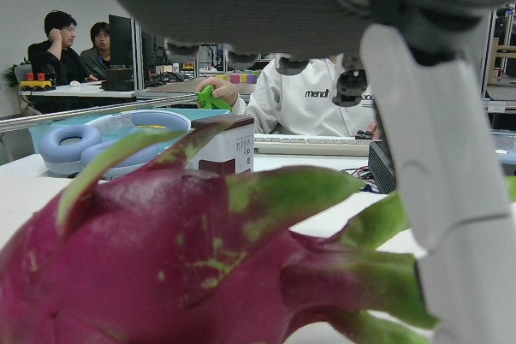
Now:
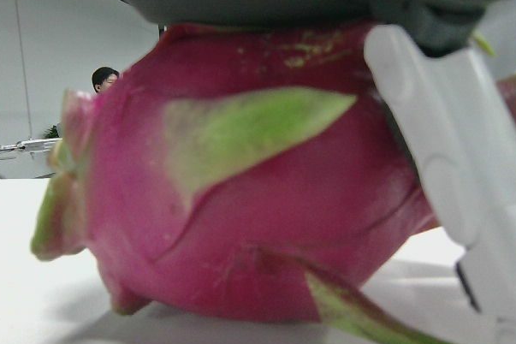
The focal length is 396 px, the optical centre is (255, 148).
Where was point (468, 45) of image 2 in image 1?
on the gripper
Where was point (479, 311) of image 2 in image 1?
on the gripper
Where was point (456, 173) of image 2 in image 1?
moved
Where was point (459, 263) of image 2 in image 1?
on the gripper
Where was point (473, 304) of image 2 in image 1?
on the gripper
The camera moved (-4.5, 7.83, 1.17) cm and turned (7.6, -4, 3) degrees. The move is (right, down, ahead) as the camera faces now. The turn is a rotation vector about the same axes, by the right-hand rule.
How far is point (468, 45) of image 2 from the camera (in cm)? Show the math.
Same point in image 1: it moves with the camera, so can't triangulate
Depth ≈ 7.1 cm
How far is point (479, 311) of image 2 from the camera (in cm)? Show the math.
Same point in image 1: it moves with the camera, so can't triangulate
Depth ≈ 6.3 cm
